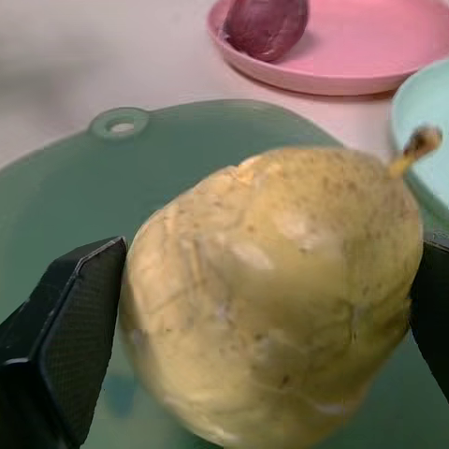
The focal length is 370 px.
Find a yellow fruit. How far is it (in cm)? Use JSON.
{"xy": [266, 284], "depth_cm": 6.5}
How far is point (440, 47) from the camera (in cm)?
26.7
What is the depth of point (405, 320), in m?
0.078
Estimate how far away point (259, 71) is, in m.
0.252
